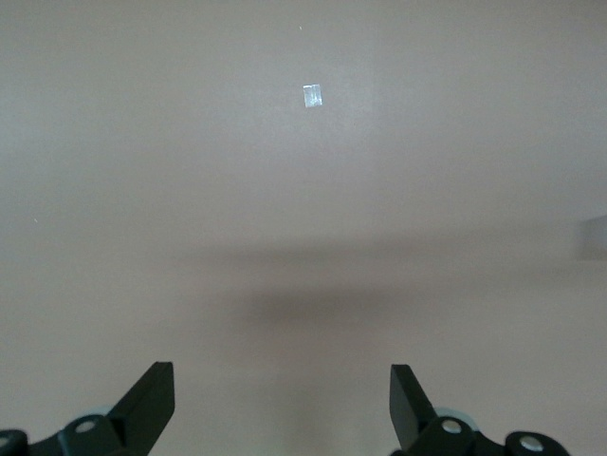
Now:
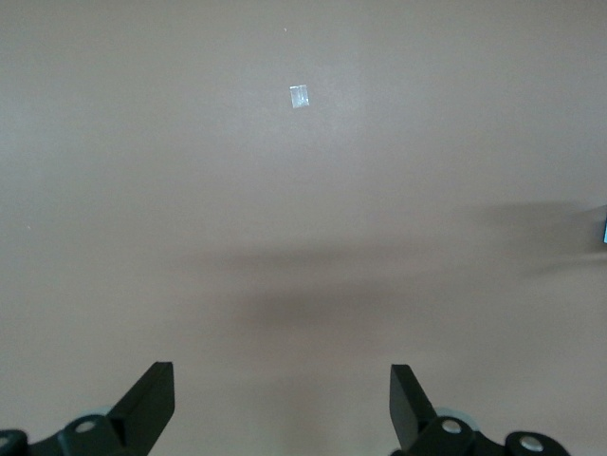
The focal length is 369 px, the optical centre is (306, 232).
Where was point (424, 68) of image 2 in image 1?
[438, 71]
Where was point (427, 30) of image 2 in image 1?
[442, 33]
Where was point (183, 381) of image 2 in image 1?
[187, 379]
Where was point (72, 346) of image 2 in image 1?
[76, 341]
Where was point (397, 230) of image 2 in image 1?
[407, 232]
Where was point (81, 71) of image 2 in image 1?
[92, 64]
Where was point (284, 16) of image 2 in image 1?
[299, 15]
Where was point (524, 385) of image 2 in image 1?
[529, 390]
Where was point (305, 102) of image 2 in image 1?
[318, 101]
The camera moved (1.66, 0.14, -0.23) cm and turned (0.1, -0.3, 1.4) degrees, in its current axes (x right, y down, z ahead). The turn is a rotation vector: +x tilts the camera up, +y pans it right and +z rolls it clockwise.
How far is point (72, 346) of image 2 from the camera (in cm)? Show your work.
In image 1: (76, 341)
Lens distortion: small
Without the rotation = (76, 341) rotated by (-0.1, 0.3, -1.4) degrees = (81, 347)
Parallax in x = 81 − 72 = 9 px, too small to triangulate
Depth ≈ 61.7 cm
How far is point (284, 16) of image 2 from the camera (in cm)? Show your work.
In image 1: (299, 15)
Lens distortion: small
Without the rotation = (299, 15) rotated by (-0.1, 0.3, -1.4) degrees = (296, 16)
Parallax in x = 296 − 284 = 12 px
Pixels from centre = 296 − 306 = -10 px
Depth = (focal length × move right − pixels from centre × move ahead) ÷ parallax = (369 × 1.66 − (-10) × (-0.23)) ÷ 12 = (612.54 − 2.3) ÷ 12 = 610.24 ÷ 12 = 50.9 cm
